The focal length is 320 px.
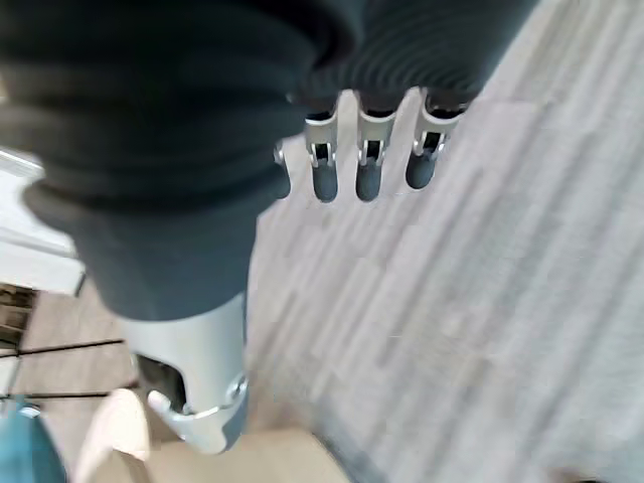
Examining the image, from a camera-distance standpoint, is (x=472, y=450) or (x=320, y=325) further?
(x=320, y=325)

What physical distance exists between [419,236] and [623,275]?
1.140 feet

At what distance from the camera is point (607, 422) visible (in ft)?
1.48

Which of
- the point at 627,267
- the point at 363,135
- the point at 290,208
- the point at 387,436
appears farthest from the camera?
the point at 290,208

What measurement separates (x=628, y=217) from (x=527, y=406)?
1.126 ft

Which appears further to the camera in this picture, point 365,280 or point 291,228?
point 291,228

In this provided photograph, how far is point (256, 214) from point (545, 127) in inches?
30.84

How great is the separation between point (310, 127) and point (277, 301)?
881 mm

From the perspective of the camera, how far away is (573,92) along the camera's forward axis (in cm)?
61.7

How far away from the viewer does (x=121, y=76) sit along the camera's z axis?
1.63 inches

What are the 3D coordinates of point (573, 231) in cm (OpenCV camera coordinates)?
(45.7, -4.4, 55.0)

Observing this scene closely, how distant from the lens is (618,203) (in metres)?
0.52

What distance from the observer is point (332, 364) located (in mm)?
793

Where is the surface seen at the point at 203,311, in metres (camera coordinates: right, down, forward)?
(-0.021, 0.011, 0.064)

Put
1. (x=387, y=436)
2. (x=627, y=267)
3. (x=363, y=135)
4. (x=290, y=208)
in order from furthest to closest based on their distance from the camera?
(x=290, y=208) → (x=387, y=436) → (x=627, y=267) → (x=363, y=135)

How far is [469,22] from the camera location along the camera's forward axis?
6.1 centimetres

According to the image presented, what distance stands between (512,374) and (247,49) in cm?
65.3

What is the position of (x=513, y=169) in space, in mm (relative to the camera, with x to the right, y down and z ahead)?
(416, -177, 646)

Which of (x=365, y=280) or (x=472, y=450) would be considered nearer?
(x=472, y=450)

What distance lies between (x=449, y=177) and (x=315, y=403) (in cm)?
62.9

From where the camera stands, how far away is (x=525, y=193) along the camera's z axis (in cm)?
61.8

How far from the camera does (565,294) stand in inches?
20.88

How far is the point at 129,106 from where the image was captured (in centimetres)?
4.3
